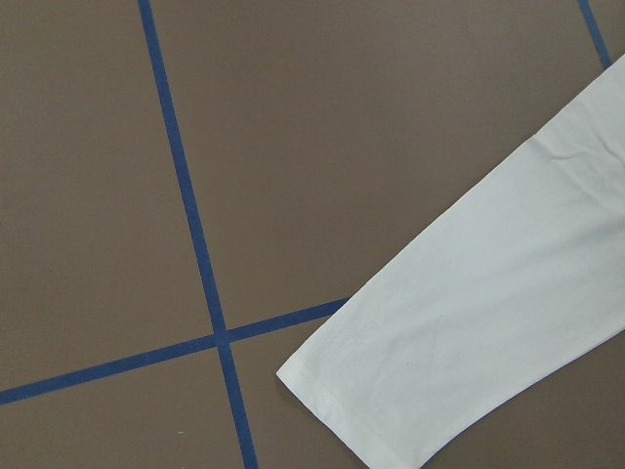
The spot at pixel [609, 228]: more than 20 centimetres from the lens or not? yes
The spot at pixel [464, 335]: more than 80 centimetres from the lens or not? no
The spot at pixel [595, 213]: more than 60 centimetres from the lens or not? no
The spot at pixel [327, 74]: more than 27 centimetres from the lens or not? yes
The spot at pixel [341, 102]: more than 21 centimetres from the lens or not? yes
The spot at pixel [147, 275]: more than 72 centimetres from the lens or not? no
